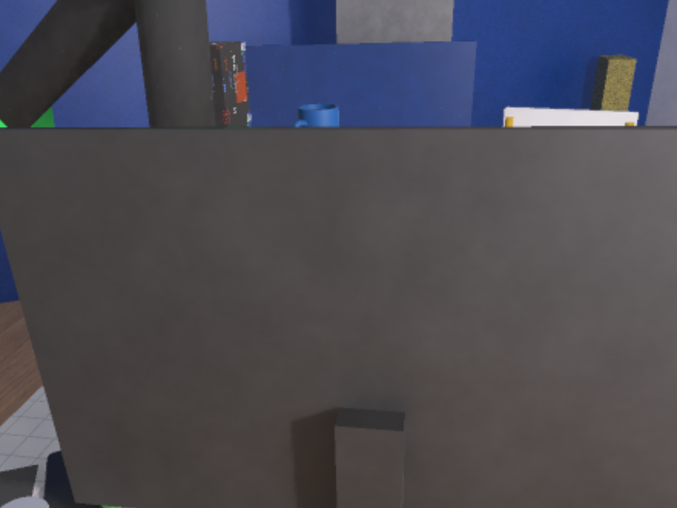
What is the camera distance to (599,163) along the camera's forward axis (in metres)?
0.409

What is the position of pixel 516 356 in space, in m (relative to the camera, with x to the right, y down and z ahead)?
(0.135, 0.078, 0.470)

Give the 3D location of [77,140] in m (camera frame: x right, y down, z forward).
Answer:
(-0.192, -0.083, 0.455)

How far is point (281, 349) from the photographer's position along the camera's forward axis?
49.8 centimetres

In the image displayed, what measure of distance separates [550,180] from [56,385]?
45.0 centimetres

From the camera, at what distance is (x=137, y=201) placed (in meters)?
0.467

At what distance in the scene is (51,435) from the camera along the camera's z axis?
917 mm

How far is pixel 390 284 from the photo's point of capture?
1.517 feet

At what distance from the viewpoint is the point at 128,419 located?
21.67 inches

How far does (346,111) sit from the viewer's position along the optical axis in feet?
6.806

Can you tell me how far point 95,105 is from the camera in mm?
2661

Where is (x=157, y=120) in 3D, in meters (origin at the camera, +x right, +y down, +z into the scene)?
(-0.191, -0.140, 0.659)

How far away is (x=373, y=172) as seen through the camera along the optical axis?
43.2cm
